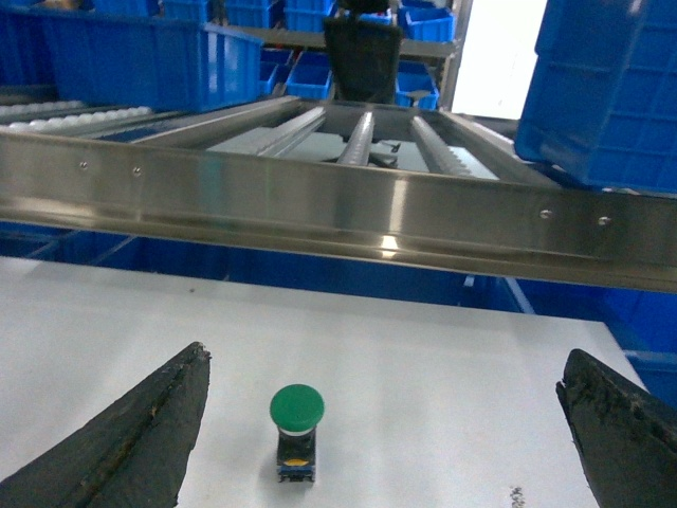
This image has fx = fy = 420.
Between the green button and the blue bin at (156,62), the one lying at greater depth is the blue bin.
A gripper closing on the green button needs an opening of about 37 mm.
